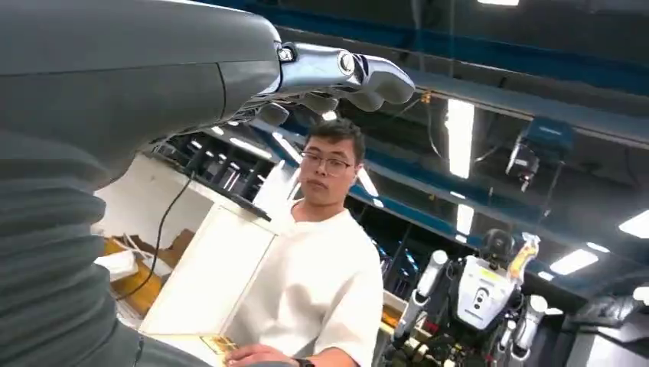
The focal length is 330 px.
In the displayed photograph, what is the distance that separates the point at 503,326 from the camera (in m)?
1.568

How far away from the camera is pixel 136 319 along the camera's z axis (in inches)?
18.65
